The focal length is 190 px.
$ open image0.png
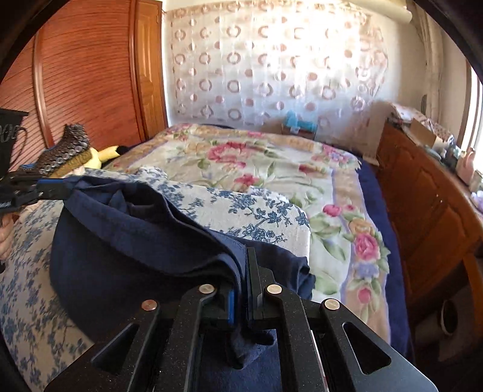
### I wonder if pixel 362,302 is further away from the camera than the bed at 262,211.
Yes

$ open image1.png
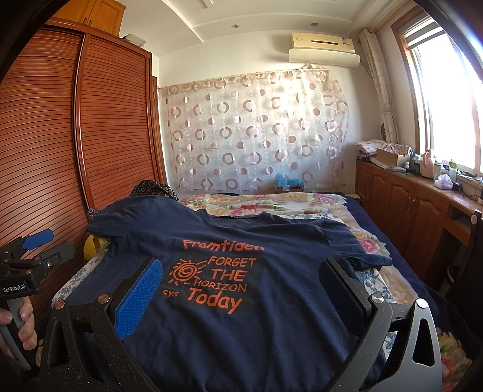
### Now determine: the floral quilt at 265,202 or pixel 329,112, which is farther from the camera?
Pixel 329,112

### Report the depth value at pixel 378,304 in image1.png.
Roughly 5.8 centimeters

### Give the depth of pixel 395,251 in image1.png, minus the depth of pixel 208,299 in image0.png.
60.1 centimeters

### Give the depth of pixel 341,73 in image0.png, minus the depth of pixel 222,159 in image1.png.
-105.2 centimeters

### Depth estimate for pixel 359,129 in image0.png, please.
Roughly 147.7 centimeters

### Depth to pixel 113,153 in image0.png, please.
Roughly 72.3 centimeters

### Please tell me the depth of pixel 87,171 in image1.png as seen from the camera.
Roughly 73.0 centimeters

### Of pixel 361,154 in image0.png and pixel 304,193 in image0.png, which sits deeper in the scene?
Pixel 361,154 in image0.png

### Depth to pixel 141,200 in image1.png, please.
Roughly 50.8 centimeters

